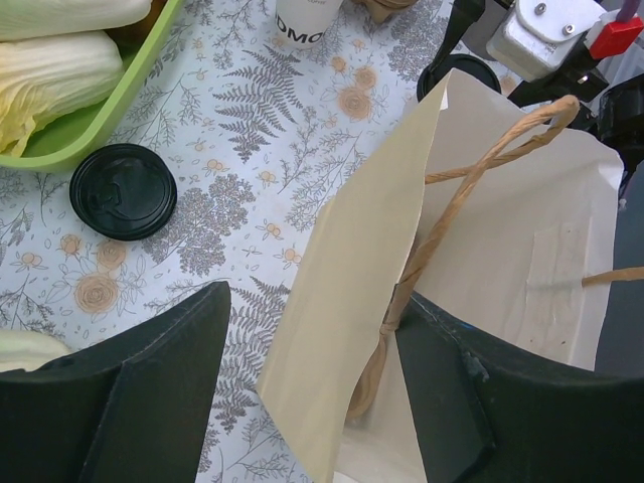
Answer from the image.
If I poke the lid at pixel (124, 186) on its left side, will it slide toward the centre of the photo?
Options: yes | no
yes
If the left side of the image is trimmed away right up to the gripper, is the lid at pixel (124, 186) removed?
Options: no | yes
yes
